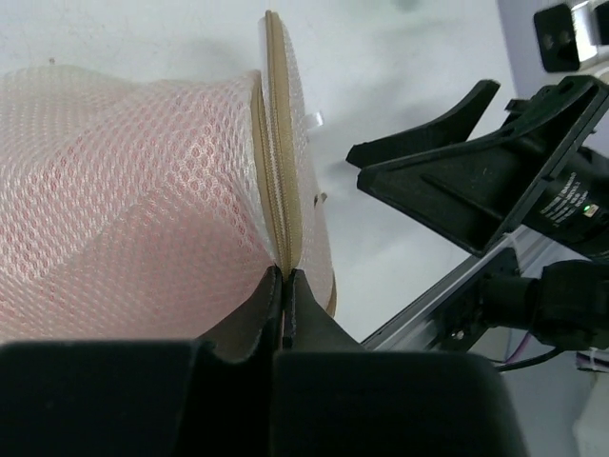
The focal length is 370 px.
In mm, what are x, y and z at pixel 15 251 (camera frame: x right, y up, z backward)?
(-117, -8, -149)

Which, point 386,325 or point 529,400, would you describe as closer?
point 386,325

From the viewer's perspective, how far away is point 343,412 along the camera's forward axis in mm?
30

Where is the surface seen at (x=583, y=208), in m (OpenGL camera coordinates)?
(0.172, 0.014, -0.225)

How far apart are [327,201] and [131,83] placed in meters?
0.18

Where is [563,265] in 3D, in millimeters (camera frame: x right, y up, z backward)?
(279, -37, -394)

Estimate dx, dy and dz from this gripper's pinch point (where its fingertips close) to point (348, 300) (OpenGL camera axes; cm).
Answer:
(4.9, -4.8, -20.2)

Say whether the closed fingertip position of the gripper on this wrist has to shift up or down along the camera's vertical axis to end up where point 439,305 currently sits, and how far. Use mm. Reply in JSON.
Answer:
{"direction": "down", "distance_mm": 67}

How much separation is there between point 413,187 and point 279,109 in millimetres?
103

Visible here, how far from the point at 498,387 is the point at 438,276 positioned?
431 mm

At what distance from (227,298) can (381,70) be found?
332 millimetres

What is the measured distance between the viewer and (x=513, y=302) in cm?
42.5

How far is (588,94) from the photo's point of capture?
6.86 inches

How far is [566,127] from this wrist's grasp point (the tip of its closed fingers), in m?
0.15

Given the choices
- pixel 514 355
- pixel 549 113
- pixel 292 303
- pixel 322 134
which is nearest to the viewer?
pixel 292 303

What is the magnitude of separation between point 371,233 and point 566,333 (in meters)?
0.22

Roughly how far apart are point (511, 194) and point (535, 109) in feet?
0.15

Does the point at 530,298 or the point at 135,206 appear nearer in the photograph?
the point at 135,206

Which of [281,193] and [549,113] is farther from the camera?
[549,113]

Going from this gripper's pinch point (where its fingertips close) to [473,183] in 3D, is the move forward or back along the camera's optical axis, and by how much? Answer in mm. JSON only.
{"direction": "forward", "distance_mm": 50}

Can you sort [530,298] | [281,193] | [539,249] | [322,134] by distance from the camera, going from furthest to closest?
[539,249] > [530,298] > [322,134] > [281,193]

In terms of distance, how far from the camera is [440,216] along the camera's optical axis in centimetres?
20.7

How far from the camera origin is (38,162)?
0.484ft

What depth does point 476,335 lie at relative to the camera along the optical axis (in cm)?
45.4

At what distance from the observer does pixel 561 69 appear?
0.24 meters

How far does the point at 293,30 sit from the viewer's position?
32.5cm

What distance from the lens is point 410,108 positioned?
1.369ft
